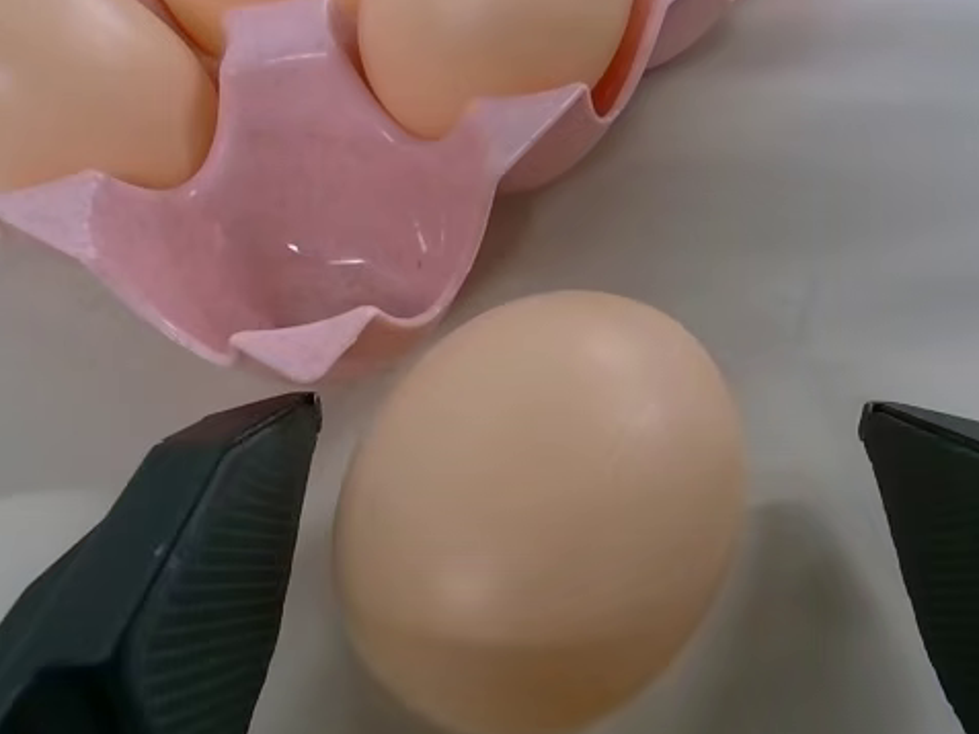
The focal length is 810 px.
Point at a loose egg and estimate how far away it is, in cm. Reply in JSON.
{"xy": [540, 515], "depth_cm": 7.4}
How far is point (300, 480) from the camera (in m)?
0.087
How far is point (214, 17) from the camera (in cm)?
12.6
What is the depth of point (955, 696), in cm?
8.0
